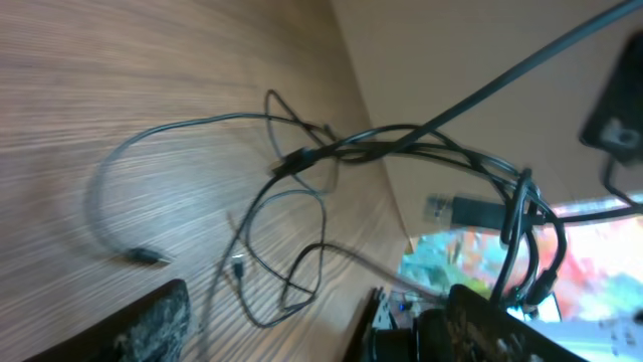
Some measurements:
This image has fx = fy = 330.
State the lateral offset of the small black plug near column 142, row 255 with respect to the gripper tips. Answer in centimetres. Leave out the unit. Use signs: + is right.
-13.2
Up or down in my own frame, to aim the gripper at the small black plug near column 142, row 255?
down
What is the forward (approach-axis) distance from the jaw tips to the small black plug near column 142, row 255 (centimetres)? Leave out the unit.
11.9
